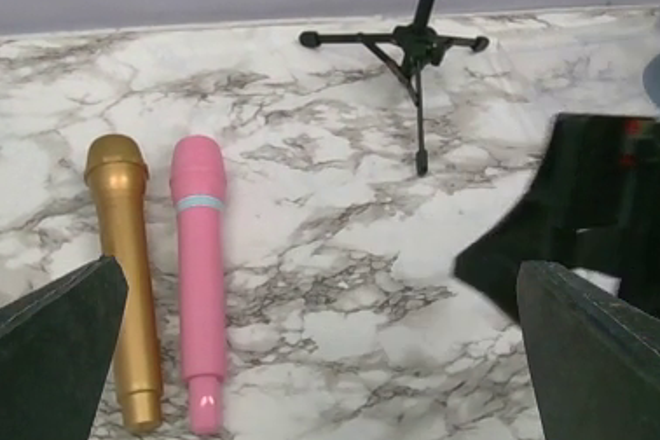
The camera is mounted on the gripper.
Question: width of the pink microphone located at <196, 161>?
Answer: Something like 0.032 meters.

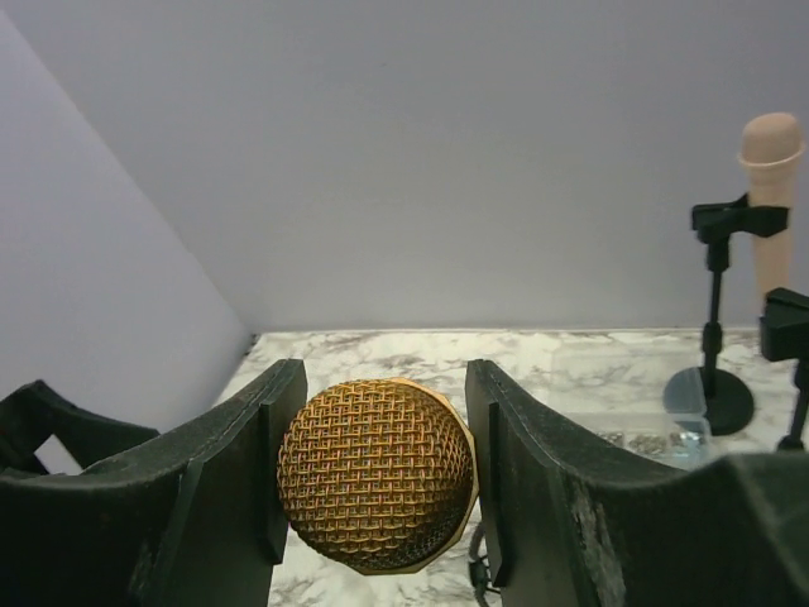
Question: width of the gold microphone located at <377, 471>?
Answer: Something like 0.045 meters.

